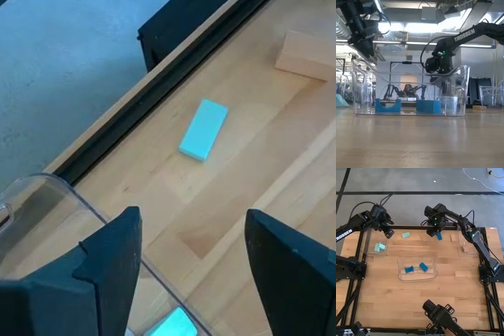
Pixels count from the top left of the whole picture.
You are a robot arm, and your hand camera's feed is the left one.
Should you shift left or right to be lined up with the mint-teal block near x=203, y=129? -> right
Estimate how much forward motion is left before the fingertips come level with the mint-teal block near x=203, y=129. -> 220 millimetres
